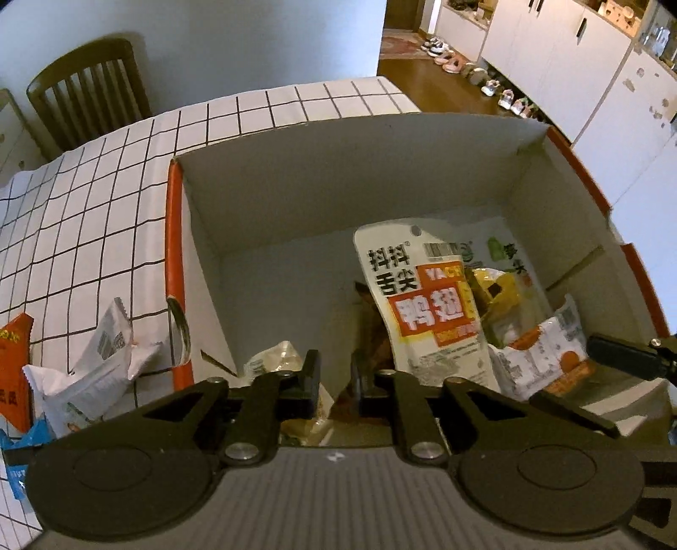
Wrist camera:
What's the distance to the point at (417, 41) from the camera position? (Unit: cm)
200.1 cm, roughly.
Give me the range from the camera to the point at (306, 140). (Unit: cm)
16.9 cm from the camera.
Check which of the point at (391, 249) and the point at (376, 521) is farther from the camera.
The point at (391, 249) is more distant.
Looking at this photo, what's the depth of the point at (389, 296)? (Unit: cm)
Approximately 17.5 cm.
Which sits closer to the camera, the point at (79, 144) or the point at (512, 334), in this frame?
It looks like the point at (512, 334) is nearer.
How far is it from the point at (79, 144) over to the point at (391, 249)? (Unit: cm)
Approximately 117.5 cm.
How distant is the point at (389, 296) from the point at (512, 334)? (Unit: cm)
They're about 12.2 cm apart.
